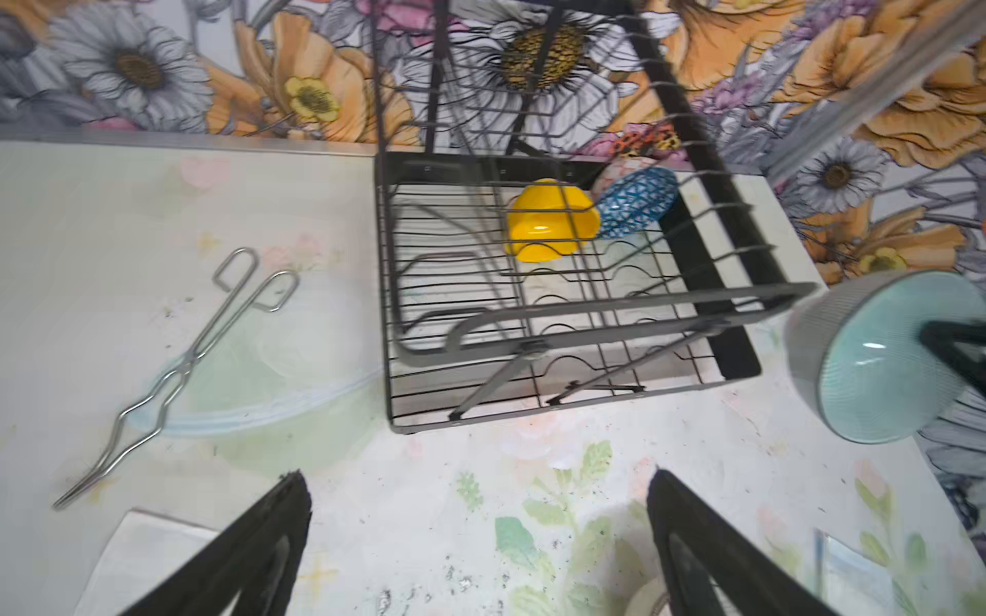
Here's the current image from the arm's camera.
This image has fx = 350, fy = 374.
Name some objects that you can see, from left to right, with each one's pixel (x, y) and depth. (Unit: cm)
1. white napkin: [145, 549], 26.7 cm
2. pink object: [198, 173], 40.2 cm
3. yellow toy: [542, 237], 43.8 cm
4. blue patterned object: [639, 198], 45.5 cm

